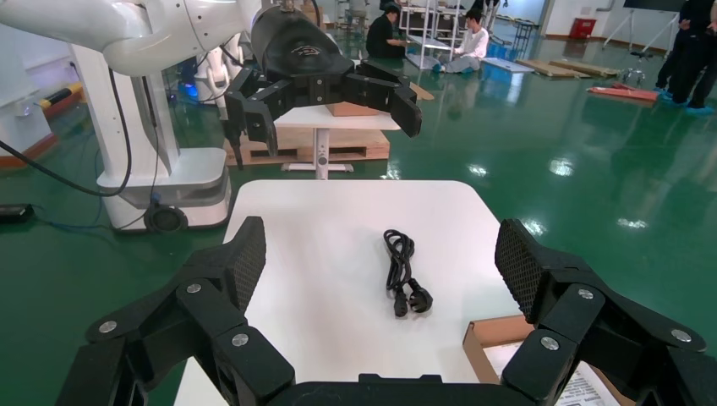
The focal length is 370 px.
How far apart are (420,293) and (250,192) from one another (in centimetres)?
50.5

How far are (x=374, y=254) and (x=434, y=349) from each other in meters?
0.225

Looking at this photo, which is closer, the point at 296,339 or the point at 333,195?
the point at 296,339

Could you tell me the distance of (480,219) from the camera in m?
0.811

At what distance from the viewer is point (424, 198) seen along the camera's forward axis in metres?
0.875

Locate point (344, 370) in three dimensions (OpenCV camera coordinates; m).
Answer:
(-0.022, 0.226, 0.506)

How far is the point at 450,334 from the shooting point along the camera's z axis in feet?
1.827

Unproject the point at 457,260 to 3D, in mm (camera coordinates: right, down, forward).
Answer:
(183, 102, 696)

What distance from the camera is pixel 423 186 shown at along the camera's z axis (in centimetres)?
92.0

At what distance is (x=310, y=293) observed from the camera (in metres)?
0.626

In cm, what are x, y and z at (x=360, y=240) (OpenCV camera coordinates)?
(0.0, 6.8, 74.4)

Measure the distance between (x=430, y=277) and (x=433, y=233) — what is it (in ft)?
0.424

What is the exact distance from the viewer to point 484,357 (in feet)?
1.568

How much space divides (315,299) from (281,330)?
0.080 metres

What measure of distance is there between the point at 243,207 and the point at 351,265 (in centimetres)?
31.2

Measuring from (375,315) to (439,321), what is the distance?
100 millimetres

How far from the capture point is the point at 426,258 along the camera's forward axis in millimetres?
700

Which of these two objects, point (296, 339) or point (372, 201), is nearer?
point (296, 339)

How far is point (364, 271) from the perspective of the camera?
67.0 centimetres

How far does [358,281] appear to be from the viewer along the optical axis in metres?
0.648

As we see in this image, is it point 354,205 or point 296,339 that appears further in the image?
point 354,205
